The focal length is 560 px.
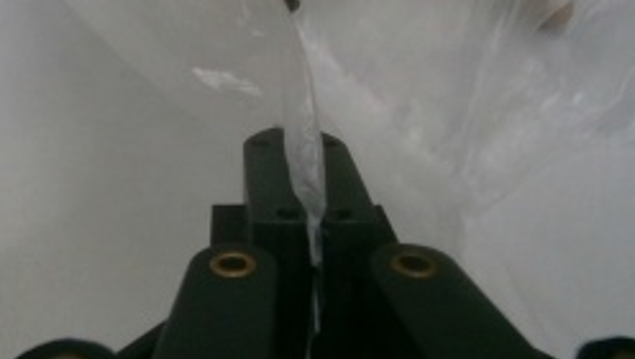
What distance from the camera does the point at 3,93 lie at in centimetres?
14.7

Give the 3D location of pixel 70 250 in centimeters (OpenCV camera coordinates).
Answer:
(-6.1, 1.8, 13.2)

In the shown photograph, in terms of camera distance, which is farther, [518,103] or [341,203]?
[518,103]

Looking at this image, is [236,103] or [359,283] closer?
[359,283]

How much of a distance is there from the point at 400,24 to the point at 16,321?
14.7cm

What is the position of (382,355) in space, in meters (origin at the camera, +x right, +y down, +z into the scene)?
(0.008, 0.022, 0.075)

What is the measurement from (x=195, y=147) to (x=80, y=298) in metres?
0.050

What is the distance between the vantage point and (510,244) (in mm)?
162

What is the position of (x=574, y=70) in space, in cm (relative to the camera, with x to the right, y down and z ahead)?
(8.6, -3.7, 20.0)

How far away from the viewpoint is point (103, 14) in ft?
0.541

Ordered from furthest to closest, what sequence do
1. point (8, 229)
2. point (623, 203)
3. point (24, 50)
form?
point (623, 203)
point (24, 50)
point (8, 229)

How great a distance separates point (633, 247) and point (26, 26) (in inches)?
7.39

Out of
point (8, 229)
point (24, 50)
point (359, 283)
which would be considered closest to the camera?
point (359, 283)

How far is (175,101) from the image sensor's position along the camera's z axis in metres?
0.158

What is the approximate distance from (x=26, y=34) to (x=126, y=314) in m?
0.093

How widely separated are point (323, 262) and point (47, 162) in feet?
0.311

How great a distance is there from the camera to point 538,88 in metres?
0.193

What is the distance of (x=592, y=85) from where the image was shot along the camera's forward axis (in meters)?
0.199

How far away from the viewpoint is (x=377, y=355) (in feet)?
0.251

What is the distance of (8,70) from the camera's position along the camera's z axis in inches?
5.92

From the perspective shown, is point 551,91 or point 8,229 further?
point 551,91

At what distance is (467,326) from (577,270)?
0.108 m

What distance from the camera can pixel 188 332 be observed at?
0.062 m
